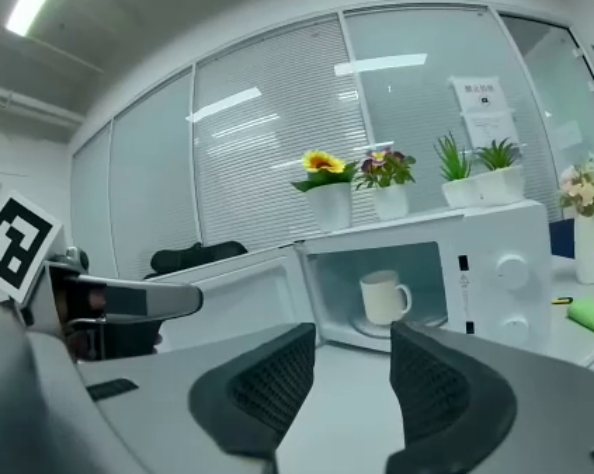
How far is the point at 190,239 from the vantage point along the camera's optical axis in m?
1.336

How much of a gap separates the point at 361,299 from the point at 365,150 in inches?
29.56

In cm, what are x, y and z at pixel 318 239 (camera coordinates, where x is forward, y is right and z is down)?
(42.1, 4.1, 0.4)

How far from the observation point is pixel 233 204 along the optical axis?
122.1 centimetres

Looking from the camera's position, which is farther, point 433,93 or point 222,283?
point 433,93

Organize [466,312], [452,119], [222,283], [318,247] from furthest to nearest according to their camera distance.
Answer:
[452,119]
[318,247]
[222,283]
[466,312]

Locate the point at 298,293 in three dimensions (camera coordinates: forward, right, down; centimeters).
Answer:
(44.6, 0.1, 11.9)

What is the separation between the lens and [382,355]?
36.0 centimetres

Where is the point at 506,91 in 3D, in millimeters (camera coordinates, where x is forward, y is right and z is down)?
(643, 1111, -817)

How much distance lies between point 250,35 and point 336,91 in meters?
0.805

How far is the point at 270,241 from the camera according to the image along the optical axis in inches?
45.87

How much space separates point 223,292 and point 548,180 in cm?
152.3

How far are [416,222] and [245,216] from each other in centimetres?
104.6

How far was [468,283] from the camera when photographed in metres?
0.223

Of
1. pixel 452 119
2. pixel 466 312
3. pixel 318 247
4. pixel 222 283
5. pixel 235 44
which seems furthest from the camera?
pixel 235 44

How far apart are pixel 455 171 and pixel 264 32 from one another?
1.576 meters

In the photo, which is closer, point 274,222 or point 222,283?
point 222,283

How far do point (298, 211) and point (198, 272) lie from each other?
0.789 m

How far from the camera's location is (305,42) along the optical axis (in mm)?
1025

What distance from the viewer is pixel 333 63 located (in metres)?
0.978

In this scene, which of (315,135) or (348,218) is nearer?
(348,218)

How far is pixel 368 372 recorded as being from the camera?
1.087ft

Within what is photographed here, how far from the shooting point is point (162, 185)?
55.29 inches
